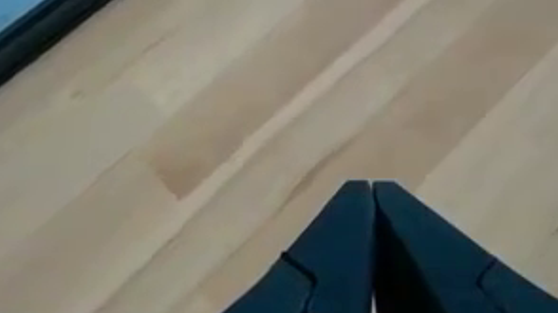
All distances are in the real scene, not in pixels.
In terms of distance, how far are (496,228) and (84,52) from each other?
28.6 centimetres

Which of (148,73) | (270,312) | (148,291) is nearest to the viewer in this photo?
(270,312)

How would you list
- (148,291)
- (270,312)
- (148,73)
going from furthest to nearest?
1. (148,73)
2. (148,291)
3. (270,312)

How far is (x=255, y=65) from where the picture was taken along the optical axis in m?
0.401

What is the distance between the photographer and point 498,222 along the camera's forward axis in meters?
0.352

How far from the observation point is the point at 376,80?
1.277 ft

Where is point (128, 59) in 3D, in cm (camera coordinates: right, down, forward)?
(-10.0, -6.5, 41.0)

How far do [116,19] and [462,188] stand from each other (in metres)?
0.255

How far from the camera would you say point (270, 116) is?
388 mm

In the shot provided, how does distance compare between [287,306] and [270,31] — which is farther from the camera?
[270,31]

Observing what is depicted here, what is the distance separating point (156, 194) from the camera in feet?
1.236

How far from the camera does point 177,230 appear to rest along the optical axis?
368 millimetres

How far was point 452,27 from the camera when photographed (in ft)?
1.305

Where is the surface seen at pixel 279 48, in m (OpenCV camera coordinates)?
(0.001, -0.072, 0.403)

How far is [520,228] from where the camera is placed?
1.147 ft

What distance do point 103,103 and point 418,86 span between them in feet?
0.665

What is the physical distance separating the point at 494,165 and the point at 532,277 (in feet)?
0.219

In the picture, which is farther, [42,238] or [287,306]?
[42,238]

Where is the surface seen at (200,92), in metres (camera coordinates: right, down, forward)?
(-0.050, -0.042, 0.398)

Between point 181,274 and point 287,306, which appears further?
point 181,274

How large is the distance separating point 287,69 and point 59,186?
0.159 metres

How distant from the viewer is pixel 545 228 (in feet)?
1.142
